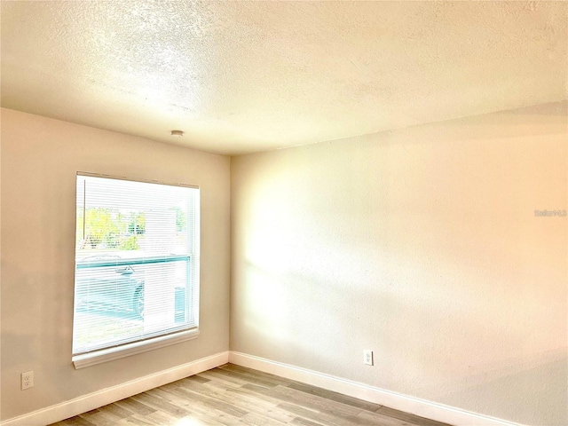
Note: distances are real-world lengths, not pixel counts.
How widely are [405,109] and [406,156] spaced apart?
528 mm

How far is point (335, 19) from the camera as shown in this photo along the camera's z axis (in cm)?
159

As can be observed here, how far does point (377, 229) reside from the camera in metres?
3.28

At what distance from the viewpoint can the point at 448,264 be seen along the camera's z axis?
2.91 metres

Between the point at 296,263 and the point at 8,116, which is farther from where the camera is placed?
the point at 296,263

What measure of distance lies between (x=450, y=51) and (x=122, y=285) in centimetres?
316

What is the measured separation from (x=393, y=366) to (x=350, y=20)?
274 centimetres

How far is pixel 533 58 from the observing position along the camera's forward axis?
6.33 feet

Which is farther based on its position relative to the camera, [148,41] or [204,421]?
[204,421]

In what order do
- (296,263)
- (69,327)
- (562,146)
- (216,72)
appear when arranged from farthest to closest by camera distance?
1. (296,263)
2. (69,327)
3. (562,146)
4. (216,72)

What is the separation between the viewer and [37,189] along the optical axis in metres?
2.83

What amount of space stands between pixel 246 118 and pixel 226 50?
1105 mm

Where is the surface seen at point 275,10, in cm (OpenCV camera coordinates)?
(-4, -86, 152)

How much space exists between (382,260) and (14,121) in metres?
3.17

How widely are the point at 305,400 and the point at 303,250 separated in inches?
55.1

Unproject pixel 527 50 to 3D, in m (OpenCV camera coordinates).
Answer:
(1.25, -0.84, 1.85)

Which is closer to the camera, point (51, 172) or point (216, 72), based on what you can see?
point (216, 72)

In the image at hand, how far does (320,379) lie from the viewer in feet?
11.6

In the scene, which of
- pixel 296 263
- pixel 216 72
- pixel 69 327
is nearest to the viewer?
pixel 216 72

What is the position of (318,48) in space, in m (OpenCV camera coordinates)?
(0.17, -0.84, 1.83)

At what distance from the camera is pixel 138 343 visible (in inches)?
135

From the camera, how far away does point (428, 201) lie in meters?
3.03

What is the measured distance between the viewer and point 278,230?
3.98m
